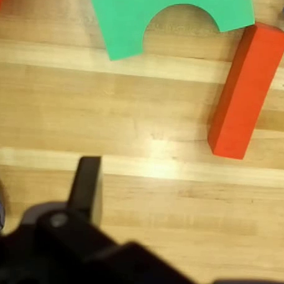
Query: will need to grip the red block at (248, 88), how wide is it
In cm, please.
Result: 4.7
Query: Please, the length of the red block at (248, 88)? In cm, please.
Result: 15.1
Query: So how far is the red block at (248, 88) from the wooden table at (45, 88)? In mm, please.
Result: 221
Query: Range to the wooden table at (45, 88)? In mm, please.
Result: 507
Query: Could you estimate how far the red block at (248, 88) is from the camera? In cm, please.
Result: 48.0
